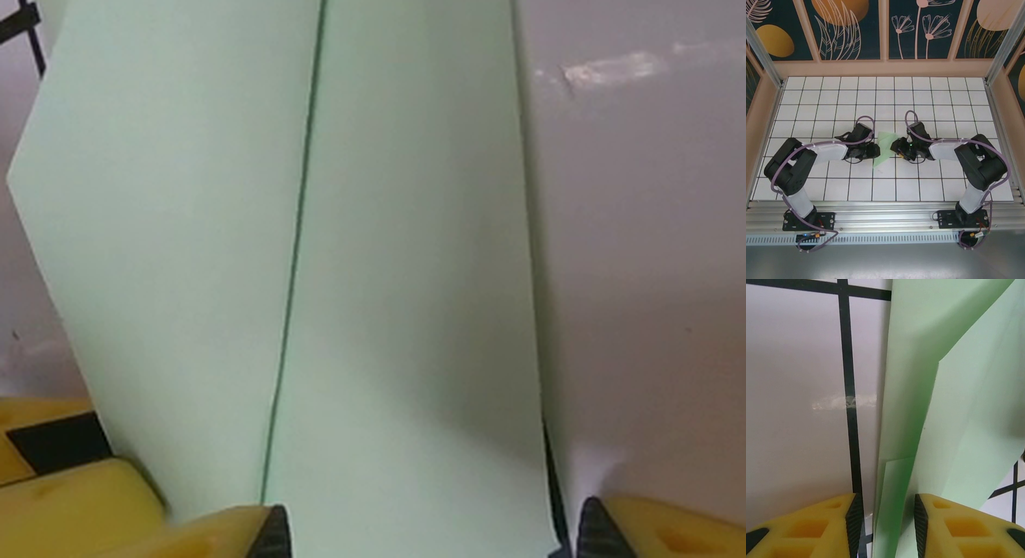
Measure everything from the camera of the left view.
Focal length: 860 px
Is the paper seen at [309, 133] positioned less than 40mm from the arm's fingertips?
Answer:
no
